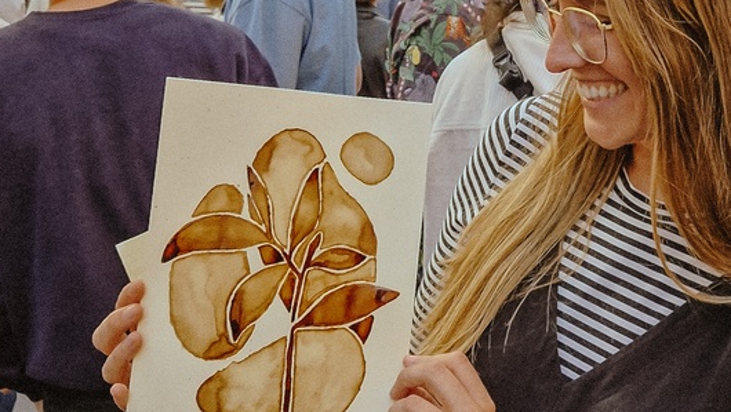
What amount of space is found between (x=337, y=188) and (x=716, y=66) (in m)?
0.50

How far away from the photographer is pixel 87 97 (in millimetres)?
2284

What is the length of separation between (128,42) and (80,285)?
19.6 inches

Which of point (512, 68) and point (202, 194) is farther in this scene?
point (512, 68)

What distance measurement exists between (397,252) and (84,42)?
113 cm

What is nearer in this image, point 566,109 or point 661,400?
point 661,400

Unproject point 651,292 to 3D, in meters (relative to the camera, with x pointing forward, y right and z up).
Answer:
(1.33, 0.35, -0.11)

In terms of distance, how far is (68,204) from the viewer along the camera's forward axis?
228 centimetres

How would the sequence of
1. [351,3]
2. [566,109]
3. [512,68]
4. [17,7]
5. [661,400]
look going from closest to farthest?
[661,400] < [566,109] < [512,68] < [351,3] < [17,7]

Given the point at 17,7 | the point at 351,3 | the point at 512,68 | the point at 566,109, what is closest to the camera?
the point at 566,109

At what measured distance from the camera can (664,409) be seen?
1.27 meters

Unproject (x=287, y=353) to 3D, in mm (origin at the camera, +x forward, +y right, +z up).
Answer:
(1423, -96, -185)

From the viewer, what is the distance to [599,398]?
1.31 m

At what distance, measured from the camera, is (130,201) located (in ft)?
7.55

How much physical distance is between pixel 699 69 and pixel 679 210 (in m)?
0.17

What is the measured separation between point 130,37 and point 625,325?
4.43ft

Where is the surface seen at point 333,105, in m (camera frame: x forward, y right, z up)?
(1.45, -0.04, 0.13)

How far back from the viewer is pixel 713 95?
4.17ft

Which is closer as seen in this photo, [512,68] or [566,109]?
[566,109]

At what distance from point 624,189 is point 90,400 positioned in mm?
1358

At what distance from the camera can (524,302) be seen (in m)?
1.42

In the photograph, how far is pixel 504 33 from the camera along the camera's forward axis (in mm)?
2613

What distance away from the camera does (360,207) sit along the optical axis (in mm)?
1432
